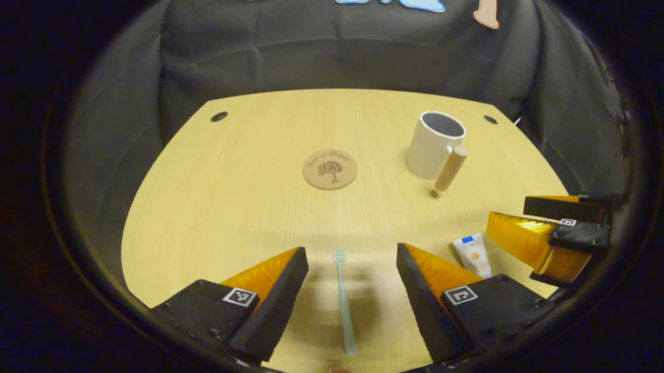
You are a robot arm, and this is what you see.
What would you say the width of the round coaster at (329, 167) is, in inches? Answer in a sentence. It's about 3.7 inches across.
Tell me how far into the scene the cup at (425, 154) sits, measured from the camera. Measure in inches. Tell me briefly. About 11.8 inches.
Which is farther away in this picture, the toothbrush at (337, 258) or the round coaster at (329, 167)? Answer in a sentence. The round coaster lies farther out.
